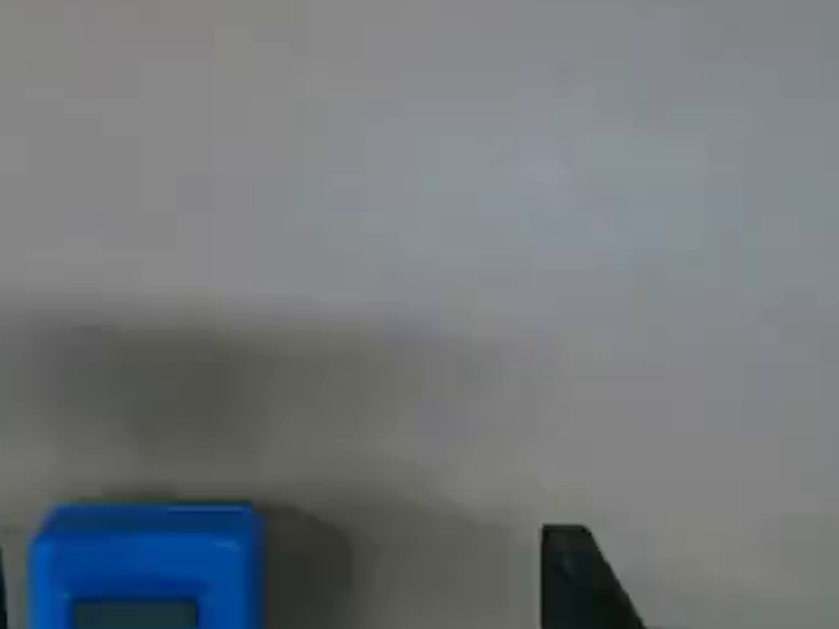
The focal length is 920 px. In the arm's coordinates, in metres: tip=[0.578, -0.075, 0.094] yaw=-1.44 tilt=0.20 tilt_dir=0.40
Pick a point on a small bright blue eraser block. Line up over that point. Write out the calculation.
Small bright blue eraser block: pixel (142, 590)
Spot straight below the gripper: (318, 446)
Error right in the picture ≈ -0.039 m
Error up in the picture ≈ -0.027 m
Picture right, in the arm's axes = (cos(yaw), sin(yaw)) = (cos(-1.44), sin(-1.44)) = (0.130, -0.991)
Picture up, in the arm's axes = (-sin(yaw), cos(yaw)) = (0.991, 0.130)
Move = error right * picture right + error up * picture up = -0.039 * (0.130, -0.991) + (-0.027) * (0.991, 0.130) = (-0.032, 0.035) m
Goal = tip + move = (0.578, -0.075) + (-0.032, 0.035) = (0.546, -0.040) m
Distance to move = sqrt((-0.032)^2 + 0.035^2) = 0.047 m
Lined up already (within 0.02 m)? 0.047 >= 0.02, so no
